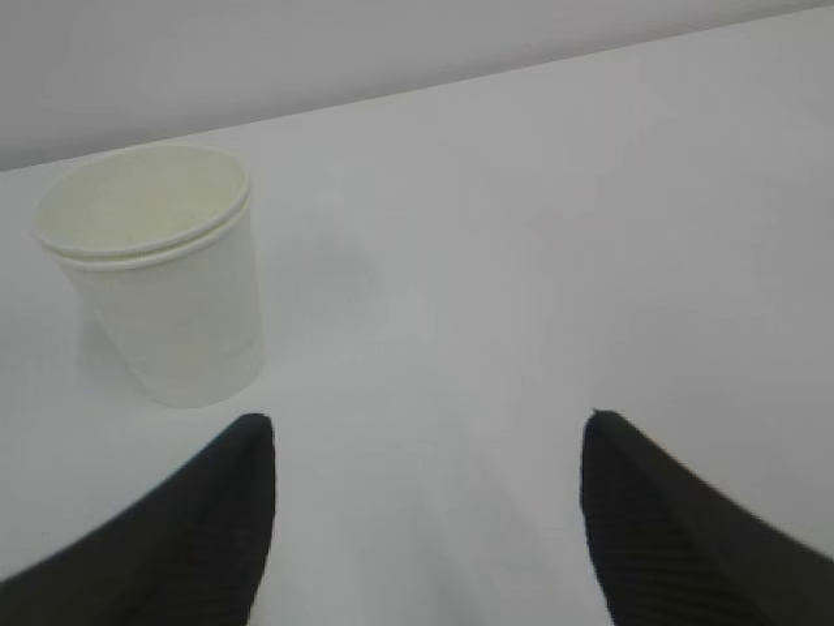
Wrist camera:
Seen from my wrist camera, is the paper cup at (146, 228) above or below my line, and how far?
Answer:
Up 0.2cm
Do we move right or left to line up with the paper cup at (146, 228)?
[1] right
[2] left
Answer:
2
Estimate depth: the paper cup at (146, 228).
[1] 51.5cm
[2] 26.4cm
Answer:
2
